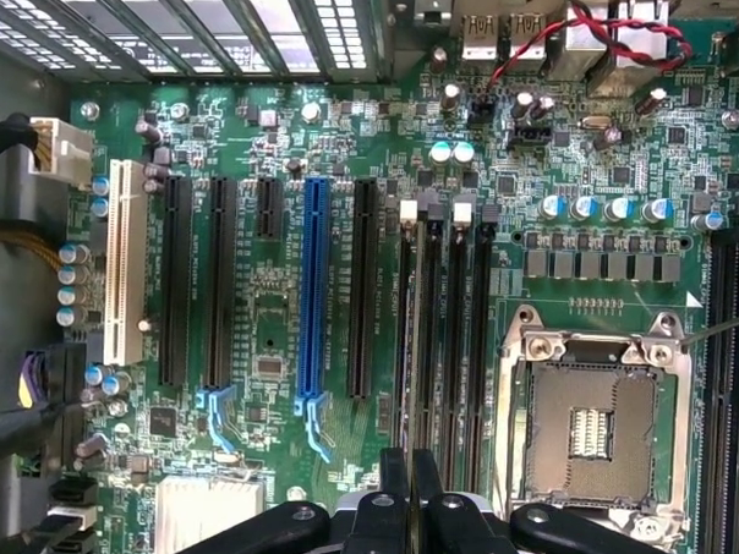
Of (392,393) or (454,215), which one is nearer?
(454,215)

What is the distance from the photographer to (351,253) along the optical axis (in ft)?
0.660

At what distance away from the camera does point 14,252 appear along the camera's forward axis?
0.196m

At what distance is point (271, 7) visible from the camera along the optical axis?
0.153 metres

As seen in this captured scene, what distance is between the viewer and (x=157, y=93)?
0.698 feet

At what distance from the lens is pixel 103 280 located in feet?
0.702

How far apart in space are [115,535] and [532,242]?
0.739 feet

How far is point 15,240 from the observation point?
19.3 cm

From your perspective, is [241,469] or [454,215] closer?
[454,215]

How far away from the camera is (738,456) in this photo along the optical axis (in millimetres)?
187

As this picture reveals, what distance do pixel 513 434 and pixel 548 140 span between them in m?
0.121

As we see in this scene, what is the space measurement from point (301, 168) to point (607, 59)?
12.5 centimetres

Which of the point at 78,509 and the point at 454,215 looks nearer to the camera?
the point at 454,215

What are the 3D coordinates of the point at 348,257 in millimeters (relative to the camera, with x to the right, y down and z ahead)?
(-9, -8, 206)

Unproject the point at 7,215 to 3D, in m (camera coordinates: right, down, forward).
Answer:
(-0.149, -0.025, 0.196)

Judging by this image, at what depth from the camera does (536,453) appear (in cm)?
19.8

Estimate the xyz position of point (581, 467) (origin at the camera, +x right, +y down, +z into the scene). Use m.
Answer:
(0.087, 0.079, 0.196)

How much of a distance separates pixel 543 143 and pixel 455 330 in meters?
0.084

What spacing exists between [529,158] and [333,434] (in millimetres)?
143

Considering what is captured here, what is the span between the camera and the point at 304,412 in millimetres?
194

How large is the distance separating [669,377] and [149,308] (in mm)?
222
